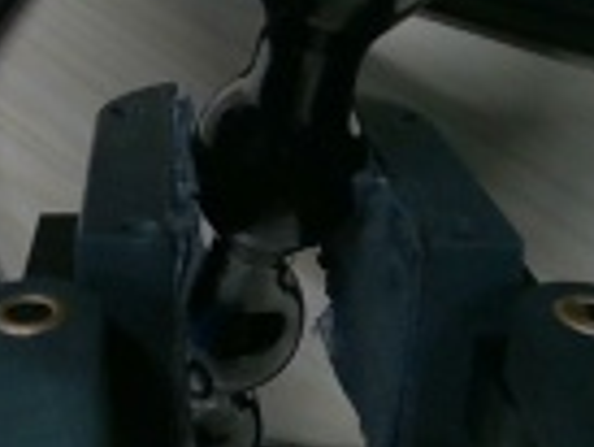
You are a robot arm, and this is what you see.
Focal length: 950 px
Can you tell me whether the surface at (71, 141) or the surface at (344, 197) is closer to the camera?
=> the surface at (344, 197)
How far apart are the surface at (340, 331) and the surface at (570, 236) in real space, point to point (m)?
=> 0.183 m
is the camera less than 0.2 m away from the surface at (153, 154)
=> yes
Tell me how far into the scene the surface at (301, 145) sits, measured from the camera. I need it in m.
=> 0.091 m
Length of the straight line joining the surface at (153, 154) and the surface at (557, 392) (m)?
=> 0.043 m
